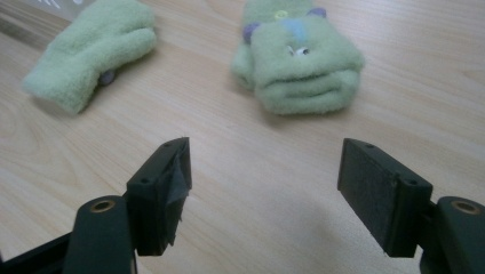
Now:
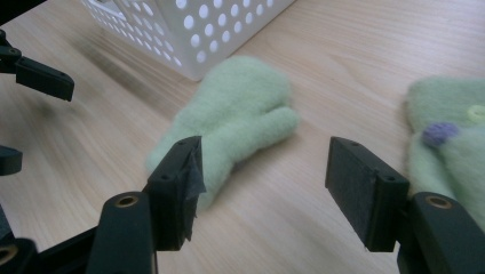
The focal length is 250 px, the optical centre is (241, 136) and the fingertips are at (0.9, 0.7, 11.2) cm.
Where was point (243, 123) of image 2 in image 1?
[105, 41]
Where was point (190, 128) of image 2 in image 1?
[60, 50]
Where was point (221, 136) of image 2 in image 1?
[85, 52]
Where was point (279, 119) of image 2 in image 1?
[136, 36]
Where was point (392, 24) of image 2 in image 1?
out of view
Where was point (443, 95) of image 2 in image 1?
[260, 6]
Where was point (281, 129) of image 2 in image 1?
[138, 43]
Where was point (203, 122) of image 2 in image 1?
[71, 44]
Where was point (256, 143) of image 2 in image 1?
[116, 54]
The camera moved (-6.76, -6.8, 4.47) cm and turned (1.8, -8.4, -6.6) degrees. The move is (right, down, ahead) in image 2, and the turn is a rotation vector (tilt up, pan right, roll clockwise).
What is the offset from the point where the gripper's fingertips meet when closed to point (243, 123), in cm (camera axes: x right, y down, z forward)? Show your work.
Match in image 1: (105, 41)
Lens distortion: small
Corrected for the turn = (105, 41) rotated by (-1.8, 8.4, 6.6) degrees = (161, 44)
Parallax in x = 161 − 243 = -82 px
Pixels from centre = 161 − 241 = -80 px
Depth = (focal length × move right − pixels from centre × move ahead) ÷ parallax = (250 × (-6.76) − (-80) × 4.47) ÷ (-82) = (-1690 − (-357.6)) ÷ (-82) = -1332.4 ÷ (-82) = 16.2 cm
Right of the camera = (x − centre x) × depth ÷ focal length = (243 − 241) × 16.2 ÷ 250 = 0.1 cm
Down from the camera = (y − centre y) × depth ÷ focal length = (123 − 136) × 16.2 ÷ 250 = -0.8 cm
From the fingertips = (right, down, depth) − fingertips = (0.1, -0.8, 16.2) − (0.9, 0.7, 11.2) = (-0.8, -1.5, 5.0) cm
Between the fingers? no
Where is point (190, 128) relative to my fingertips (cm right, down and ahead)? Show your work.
Match in image 1: (60, 50)
Lens distortion: small
Corrected for the turn = (60, 50) rotated by (-1.8, 8.4, 6.6) degrees = (122, 49)
Parallax in y = 49 − 128 = -79 px
Pixels from centre = 49 − 136 = -87 px
Depth = (focal length × move down − pixels from centre × move ahead) ÷ parallax = (250 × (-6.8) − (-87) × 4.47) ÷ (-79) = (-1700 − (-388.89)) ÷ (-79) = -1311.11 ÷ (-79) = 16.6 cm
Right of the camera = (x − centre x) × depth ÷ focal length = (190 − 241) × 16.6 ÷ 250 = -3.4 cm
Down from the camera = (y − centre y) × depth ÷ focal length = (128 − 136) × 16.6 ÷ 250 = -0.5 cm
From the fingertips = (right, down, depth) − fingertips = (-3.4, -0.5, 16.6) − (0.9, 0.7, 11.2) = (-4.3, -1.2, 5.4) cm
Between the fingers? no
